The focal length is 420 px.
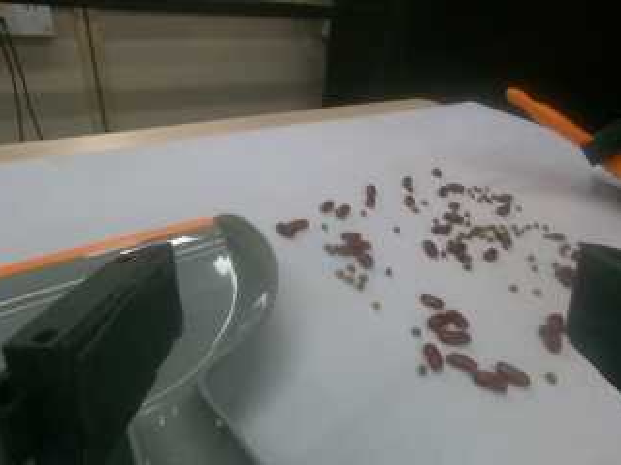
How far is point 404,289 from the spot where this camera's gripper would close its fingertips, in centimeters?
15.2

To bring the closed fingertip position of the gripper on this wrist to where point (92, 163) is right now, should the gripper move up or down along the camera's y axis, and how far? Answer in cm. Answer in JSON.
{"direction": "up", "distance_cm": 6.6}

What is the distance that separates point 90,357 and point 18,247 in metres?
0.24

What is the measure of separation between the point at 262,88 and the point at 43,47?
0.70m

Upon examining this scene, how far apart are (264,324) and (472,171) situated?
0.997 feet

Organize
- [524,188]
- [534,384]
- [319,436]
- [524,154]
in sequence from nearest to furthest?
[319,436] < [534,384] < [524,188] < [524,154]

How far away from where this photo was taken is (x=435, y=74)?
4.108 ft

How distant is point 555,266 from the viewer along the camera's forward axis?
29.0 centimetres

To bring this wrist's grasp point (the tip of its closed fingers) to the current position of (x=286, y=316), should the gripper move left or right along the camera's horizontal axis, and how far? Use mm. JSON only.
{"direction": "left", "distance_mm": 28}

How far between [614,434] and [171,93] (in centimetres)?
151.5

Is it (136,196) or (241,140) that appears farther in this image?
(241,140)

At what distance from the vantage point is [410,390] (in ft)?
0.63

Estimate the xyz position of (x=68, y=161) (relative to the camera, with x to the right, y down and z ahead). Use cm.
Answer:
(-20.2, -5.9, 36.0)

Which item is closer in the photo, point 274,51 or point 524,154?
point 524,154

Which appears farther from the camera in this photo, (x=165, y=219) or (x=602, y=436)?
(x=165, y=219)

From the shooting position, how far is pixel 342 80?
1.57 meters

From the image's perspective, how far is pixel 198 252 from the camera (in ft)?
0.87

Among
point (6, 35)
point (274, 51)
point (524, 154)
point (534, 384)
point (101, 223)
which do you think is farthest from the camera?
point (274, 51)

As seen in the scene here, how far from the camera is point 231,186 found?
34.9cm

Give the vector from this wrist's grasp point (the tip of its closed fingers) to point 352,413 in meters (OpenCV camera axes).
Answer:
(0.003, 0.071, 0.068)

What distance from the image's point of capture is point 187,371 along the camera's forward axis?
19.3cm

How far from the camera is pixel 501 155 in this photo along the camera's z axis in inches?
18.88

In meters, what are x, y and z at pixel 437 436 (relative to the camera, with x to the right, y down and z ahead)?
(0.054, 0.086, 0.174)

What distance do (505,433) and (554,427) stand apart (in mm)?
24

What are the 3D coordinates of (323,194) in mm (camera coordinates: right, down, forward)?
(11, -32, 353)

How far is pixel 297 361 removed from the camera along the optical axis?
0.666ft

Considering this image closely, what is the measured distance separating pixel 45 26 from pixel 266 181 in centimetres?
116.2
